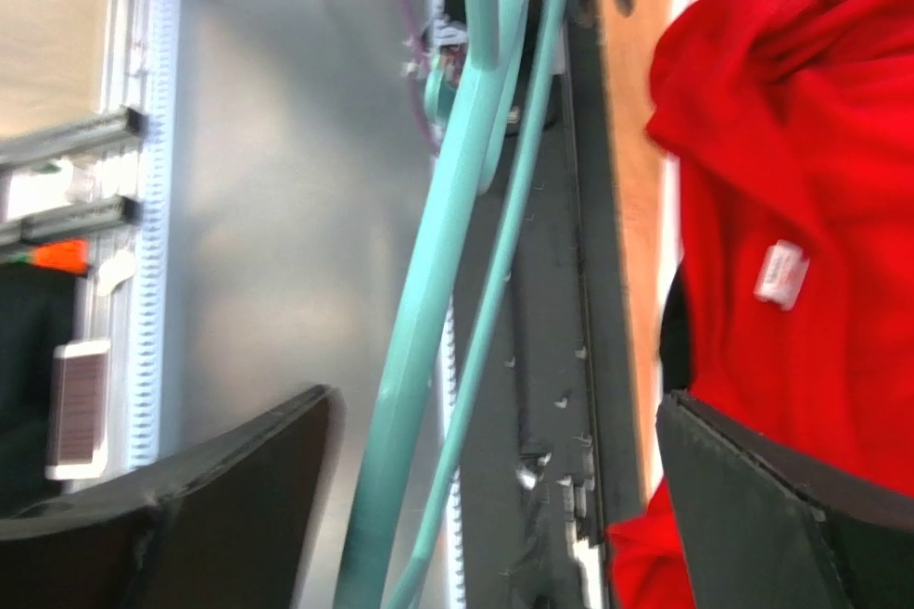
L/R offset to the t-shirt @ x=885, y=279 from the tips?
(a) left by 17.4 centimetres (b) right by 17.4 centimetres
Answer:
(b) right by 17.4 centimetres
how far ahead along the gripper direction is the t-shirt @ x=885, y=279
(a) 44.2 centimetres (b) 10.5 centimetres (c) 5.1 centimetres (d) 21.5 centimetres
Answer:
(b) 10.5 centimetres
